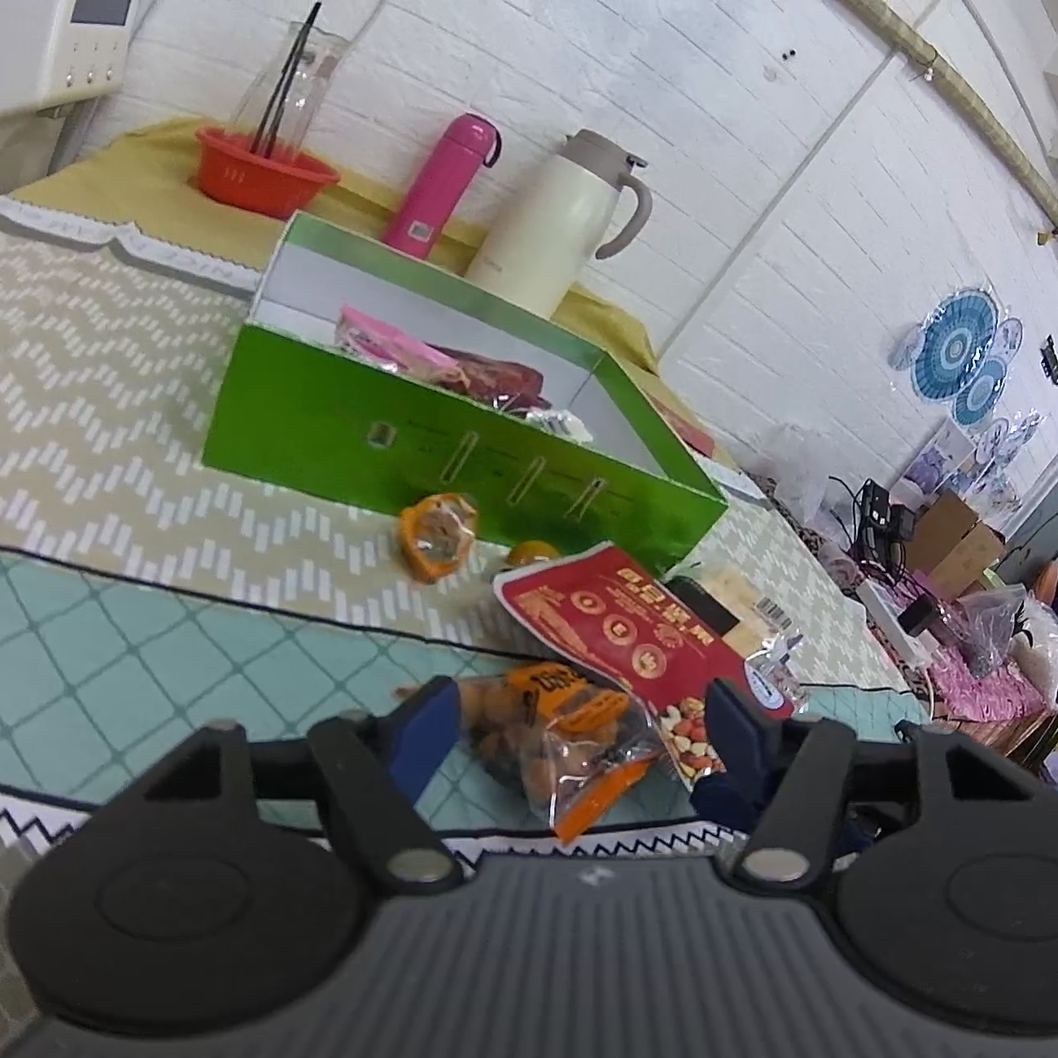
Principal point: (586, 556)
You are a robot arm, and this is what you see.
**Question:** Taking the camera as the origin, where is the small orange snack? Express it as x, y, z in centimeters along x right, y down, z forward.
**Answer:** (-7.1, -0.3, 25.4)

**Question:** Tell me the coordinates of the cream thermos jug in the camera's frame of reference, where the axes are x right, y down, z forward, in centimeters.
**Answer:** (-5.3, -38.8, 67.1)

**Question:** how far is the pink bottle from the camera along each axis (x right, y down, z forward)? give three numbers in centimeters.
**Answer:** (-18.9, -42.8, 61.9)

